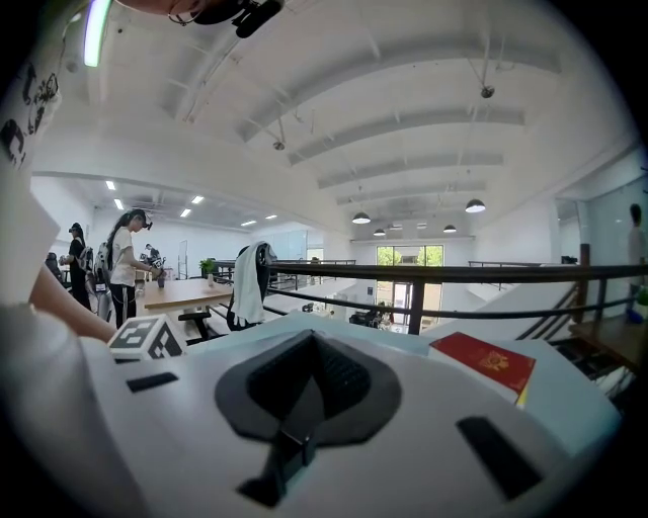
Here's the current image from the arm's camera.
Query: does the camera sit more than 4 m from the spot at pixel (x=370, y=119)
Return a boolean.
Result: False
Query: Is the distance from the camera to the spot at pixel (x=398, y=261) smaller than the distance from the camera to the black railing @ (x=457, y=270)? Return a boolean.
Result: False
